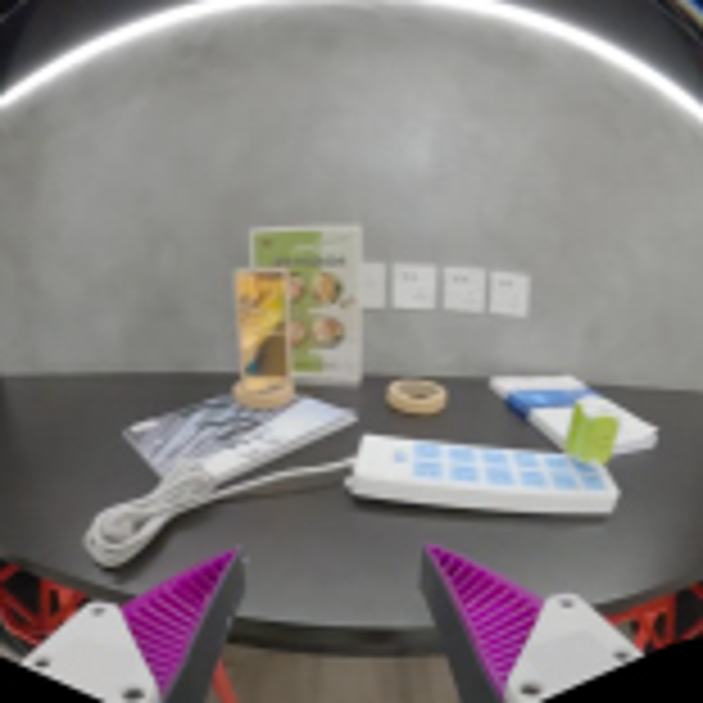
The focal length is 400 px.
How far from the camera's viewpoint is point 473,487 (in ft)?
1.289

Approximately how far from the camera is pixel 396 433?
1.912 ft

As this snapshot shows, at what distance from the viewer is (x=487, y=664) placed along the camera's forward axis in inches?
2.67

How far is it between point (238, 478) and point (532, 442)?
0.431m

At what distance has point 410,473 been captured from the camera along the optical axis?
41.1 cm

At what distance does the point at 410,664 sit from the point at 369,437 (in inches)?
43.50

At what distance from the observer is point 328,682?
0.952m

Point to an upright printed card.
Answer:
(292, 315)

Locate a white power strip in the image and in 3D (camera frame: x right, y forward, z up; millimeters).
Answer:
(473, 473), at (139, 415, -133)

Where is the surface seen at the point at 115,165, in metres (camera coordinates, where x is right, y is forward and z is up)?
(-0.526, 0.721, 0.451)

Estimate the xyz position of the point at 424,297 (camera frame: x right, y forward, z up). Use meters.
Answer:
(0.147, 0.790, 0.112)

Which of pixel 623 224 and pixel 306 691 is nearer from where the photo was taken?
pixel 623 224

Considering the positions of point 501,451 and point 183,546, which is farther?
point 501,451

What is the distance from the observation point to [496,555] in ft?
1.078

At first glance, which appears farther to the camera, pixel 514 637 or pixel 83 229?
pixel 83 229

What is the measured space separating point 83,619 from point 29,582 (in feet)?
2.548

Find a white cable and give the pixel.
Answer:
(142, 519)

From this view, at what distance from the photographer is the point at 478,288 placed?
2.564 ft

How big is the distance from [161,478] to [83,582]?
19.0cm

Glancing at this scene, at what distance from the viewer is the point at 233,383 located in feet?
2.536
